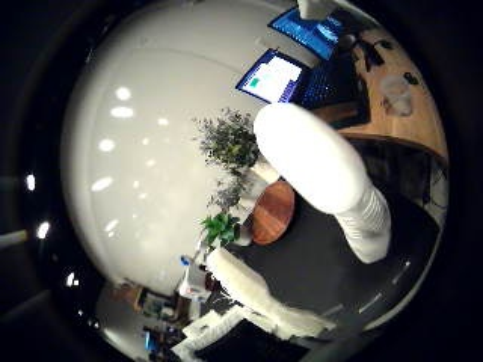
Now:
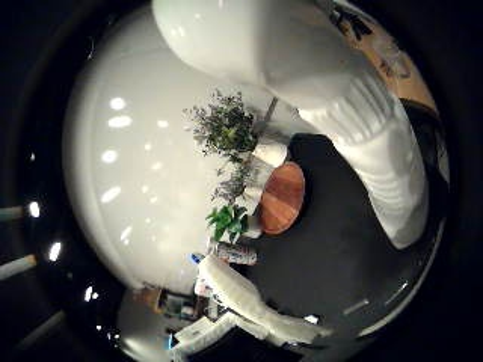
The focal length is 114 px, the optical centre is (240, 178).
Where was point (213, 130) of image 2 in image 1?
[218, 143]
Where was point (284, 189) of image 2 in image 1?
[275, 204]
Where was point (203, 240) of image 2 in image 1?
[190, 244]
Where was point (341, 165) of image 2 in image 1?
hidden
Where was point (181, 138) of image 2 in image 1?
[185, 143]
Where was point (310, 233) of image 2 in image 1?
[294, 245]
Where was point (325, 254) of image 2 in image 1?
[306, 264]
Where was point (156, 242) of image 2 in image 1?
[143, 239]
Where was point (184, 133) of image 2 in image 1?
[189, 139]
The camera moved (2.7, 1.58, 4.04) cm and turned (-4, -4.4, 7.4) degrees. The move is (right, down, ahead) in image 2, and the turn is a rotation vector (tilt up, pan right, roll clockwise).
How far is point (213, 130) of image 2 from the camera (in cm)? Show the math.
In image 1: (218, 143)
Lens distortion: small
With the camera's turn undone = (218, 143) rotated by (4, 4.4, -7.4) degrees = (222, 137)
Disparity in x = 222 - 213 = 9 px, too small to triangulate
Depth ~ 38.1 cm
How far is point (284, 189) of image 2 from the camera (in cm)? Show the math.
In image 1: (275, 204)
Lens distortion: small
With the camera's turn undone = (275, 204) rotated by (4, 4.4, -7.4) degrees = (287, 191)
Disparity in x = 287 - 284 = 3 px, too small to triangulate
Depth ~ 37.4 cm
